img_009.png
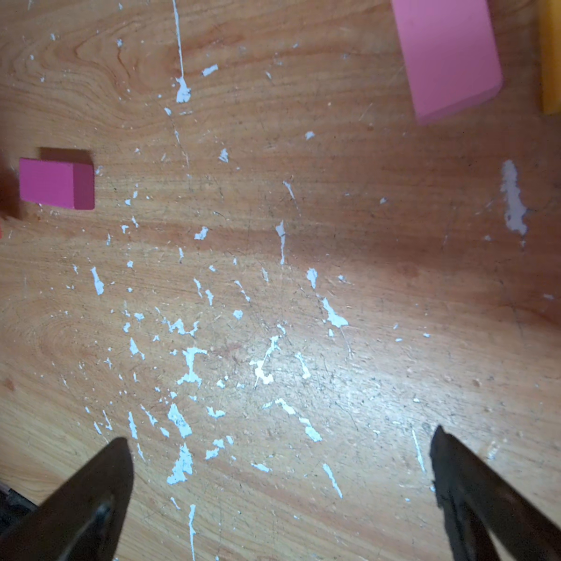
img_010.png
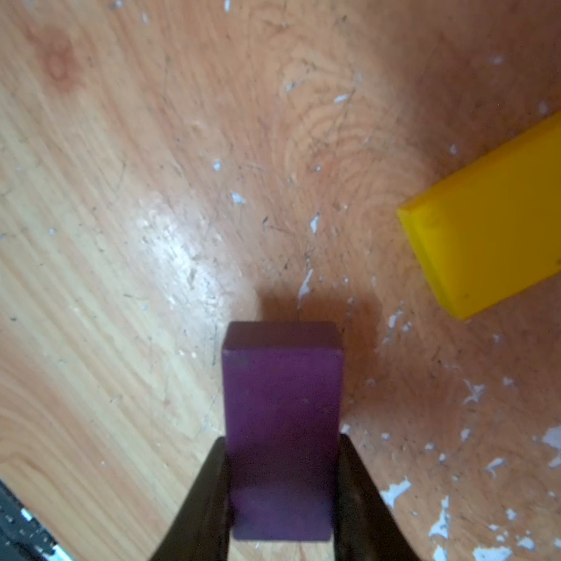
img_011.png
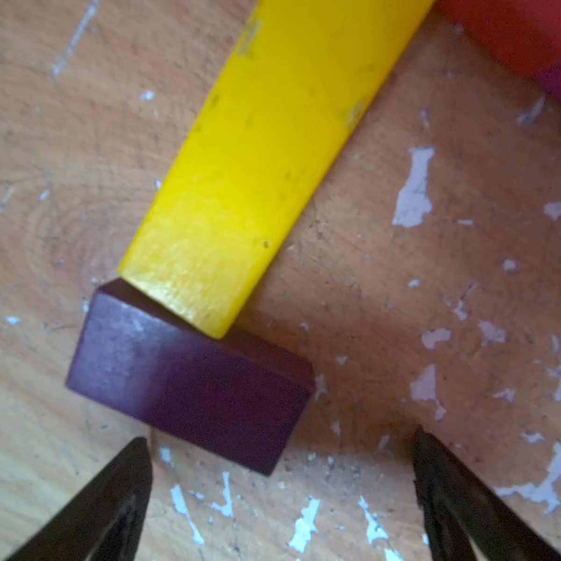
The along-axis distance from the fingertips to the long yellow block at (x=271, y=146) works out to 0.5 in.
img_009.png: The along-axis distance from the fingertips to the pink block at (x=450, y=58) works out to 3.0 in.
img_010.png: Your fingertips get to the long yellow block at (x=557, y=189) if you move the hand 2.5 in to the right, 2.8 in up and 0.4 in forward.
